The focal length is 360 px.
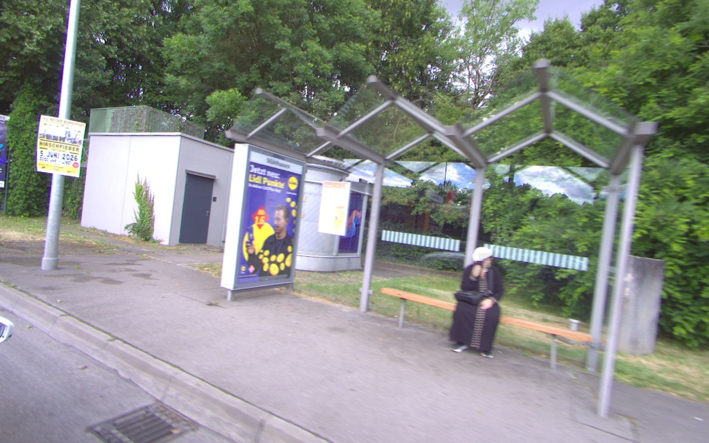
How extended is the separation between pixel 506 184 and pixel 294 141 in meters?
7.69

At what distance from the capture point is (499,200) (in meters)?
10.1

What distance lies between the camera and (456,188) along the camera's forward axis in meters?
13.0

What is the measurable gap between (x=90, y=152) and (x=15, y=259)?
8988mm

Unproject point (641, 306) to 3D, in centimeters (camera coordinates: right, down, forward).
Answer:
(426, 107, 544)

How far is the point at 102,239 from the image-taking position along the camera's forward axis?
11.3 meters

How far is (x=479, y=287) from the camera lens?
4.44 metres

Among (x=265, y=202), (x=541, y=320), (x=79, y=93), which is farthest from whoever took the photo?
(x=79, y=93)

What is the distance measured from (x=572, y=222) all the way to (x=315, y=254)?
582cm

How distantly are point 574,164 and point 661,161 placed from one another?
2.02 m

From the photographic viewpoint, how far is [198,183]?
12073 millimetres

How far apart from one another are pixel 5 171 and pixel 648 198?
66.7 feet

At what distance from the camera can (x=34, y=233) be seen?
9.77 metres

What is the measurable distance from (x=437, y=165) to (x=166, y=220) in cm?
943

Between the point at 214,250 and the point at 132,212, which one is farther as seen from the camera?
the point at 132,212

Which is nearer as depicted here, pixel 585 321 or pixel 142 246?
pixel 585 321

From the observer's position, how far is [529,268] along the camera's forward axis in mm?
7960

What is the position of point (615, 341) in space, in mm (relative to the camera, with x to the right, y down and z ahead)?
(4113, 1687, 5786)

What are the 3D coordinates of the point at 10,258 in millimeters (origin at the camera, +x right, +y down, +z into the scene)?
(-5990, 461, 6324)

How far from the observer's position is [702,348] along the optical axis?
6.19m

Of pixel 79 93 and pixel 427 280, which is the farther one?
pixel 79 93

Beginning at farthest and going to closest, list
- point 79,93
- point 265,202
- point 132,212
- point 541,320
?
point 79,93 > point 132,212 > point 541,320 > point 265,202

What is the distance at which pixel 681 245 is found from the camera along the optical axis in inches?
238
